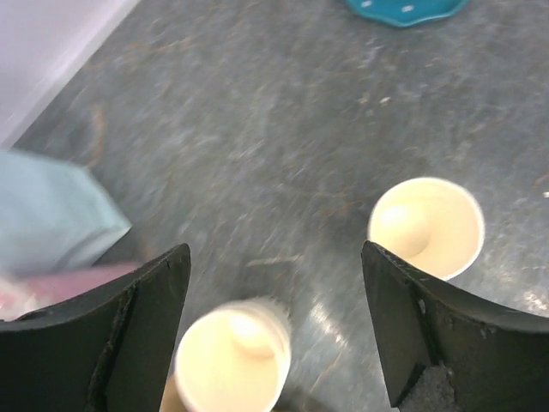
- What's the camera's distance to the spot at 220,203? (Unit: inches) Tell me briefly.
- The z-distance from the camera to the spot at 220,203 is 16.7 inches.
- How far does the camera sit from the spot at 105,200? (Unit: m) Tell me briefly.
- Measured from the camera, the spot at 105,200 is 0.443 meters away.
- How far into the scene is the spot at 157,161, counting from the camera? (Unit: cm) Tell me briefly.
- In this image, the depth of the spot at 157,161 is roughly 44.4 centimeters.
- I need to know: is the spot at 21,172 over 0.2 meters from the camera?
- Yes
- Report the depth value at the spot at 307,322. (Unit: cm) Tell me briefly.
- The spot at 307,322 lies at roughly 39.5 centimeters from the camera.
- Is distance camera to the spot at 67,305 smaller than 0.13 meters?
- Yes
